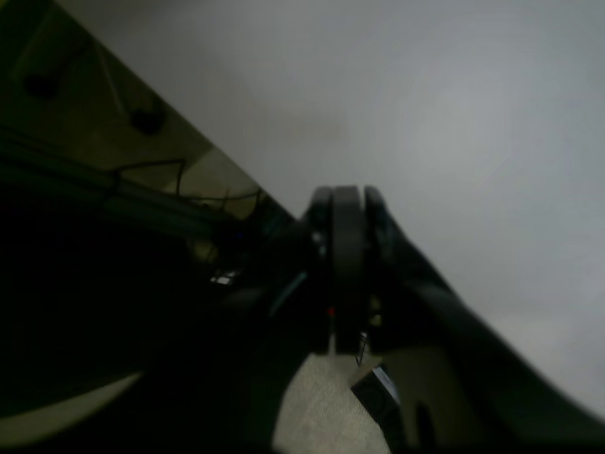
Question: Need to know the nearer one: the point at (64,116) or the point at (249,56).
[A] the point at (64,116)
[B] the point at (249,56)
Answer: B

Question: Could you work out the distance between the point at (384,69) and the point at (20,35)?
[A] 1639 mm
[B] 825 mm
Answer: A

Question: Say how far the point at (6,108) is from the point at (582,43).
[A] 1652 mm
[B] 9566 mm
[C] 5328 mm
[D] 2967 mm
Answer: A

